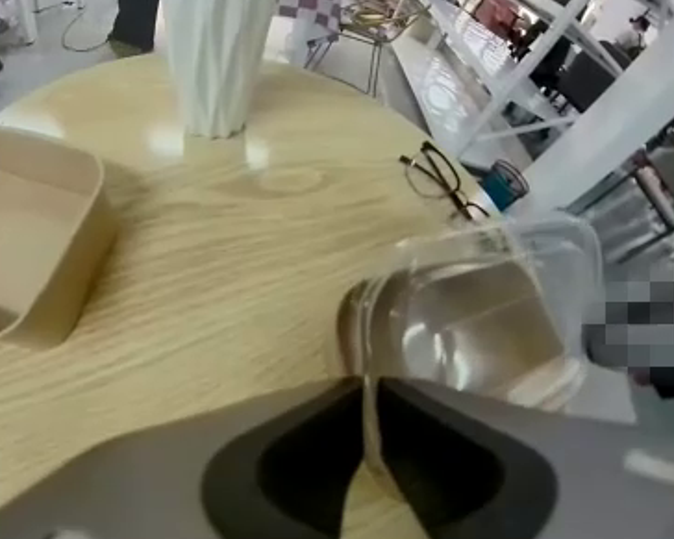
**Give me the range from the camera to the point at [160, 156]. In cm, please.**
18.7 cm.

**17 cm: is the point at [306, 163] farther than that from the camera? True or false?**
True.

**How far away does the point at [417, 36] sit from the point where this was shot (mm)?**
2167 mm.

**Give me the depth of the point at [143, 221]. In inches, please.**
6.4 in.

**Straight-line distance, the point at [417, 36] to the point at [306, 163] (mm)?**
3080 mm.

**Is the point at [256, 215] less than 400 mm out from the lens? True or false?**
True.

